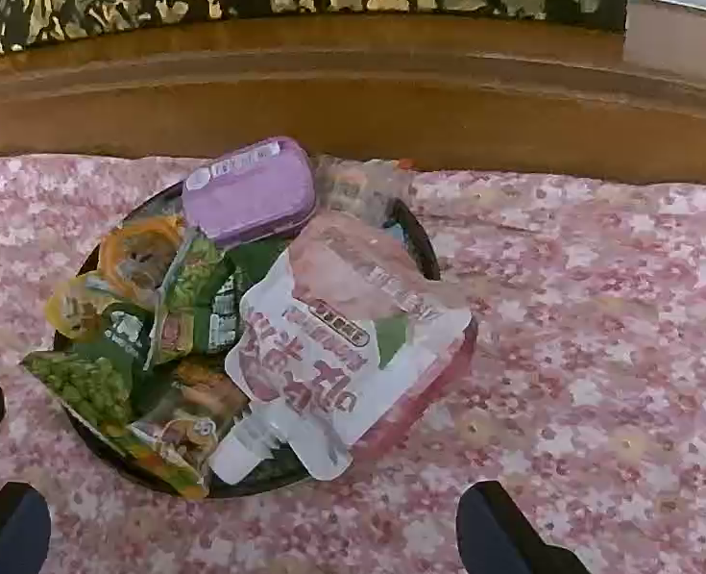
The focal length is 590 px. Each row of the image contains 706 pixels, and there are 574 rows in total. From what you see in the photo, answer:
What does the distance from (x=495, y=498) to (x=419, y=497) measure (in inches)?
4.22

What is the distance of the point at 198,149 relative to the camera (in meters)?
0.310

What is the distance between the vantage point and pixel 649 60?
0.768ft

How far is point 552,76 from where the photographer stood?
0.784 ft

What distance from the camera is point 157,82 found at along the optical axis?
285 mm

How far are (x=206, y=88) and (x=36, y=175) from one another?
0.448 feet

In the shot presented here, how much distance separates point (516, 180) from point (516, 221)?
21 millimetres

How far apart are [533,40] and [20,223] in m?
0.305

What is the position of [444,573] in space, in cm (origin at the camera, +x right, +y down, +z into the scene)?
(3.4, 9.6, 18.3)

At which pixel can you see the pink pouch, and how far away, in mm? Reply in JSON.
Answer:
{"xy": [332, 356], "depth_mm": 195}

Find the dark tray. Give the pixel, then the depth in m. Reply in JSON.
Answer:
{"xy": [424, 240], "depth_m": 0.254}

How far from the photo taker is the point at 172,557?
194mm

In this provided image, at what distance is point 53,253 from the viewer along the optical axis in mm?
308

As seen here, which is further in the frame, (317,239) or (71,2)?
(71,2)

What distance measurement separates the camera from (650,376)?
22.1 centimetres

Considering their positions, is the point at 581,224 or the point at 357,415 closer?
the point at 357,415

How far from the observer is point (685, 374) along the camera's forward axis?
0.218 meters

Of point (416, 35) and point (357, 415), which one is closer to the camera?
point (357, 415)

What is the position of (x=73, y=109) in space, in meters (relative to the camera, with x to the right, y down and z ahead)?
(-0.159, -0.107, 0.307)
